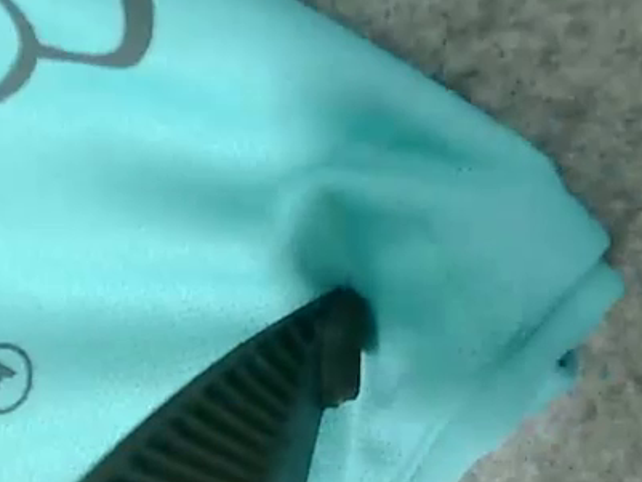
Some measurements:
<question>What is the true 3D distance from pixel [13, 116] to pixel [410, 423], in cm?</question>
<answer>8.0 cm.</answer>
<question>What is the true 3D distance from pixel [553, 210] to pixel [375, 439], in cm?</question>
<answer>5.1 cm.</answer>
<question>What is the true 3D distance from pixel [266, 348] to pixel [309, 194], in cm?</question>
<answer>2.4 cm.</answer>
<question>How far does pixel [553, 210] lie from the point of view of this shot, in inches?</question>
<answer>4.3 in.</answer>
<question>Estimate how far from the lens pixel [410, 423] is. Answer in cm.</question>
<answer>12.5 cm.</answer>
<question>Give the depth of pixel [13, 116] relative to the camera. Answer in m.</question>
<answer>0.113 m.</answer>
